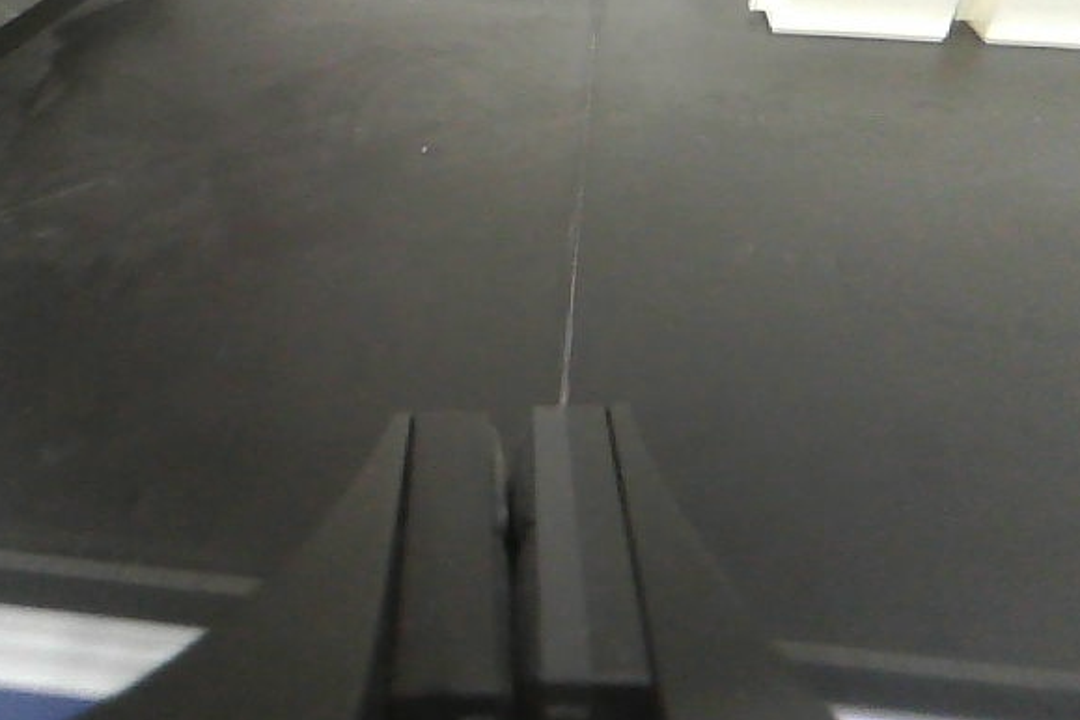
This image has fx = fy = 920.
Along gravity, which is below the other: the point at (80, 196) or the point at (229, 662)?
point at (80, 196)
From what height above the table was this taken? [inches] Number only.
9.5
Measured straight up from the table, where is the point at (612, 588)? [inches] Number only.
6.8
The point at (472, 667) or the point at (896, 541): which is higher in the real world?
point at (472, 667)
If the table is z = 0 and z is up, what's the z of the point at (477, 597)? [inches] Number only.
6.7
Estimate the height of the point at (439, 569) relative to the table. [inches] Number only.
6.7
